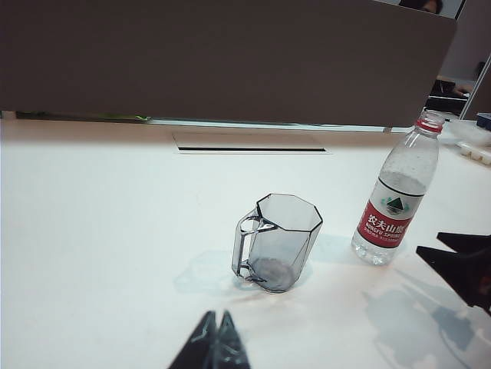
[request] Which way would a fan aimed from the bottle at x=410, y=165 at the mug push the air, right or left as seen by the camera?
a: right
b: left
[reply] b
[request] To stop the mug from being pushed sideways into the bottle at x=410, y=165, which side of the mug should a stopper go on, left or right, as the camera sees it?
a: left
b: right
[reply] b
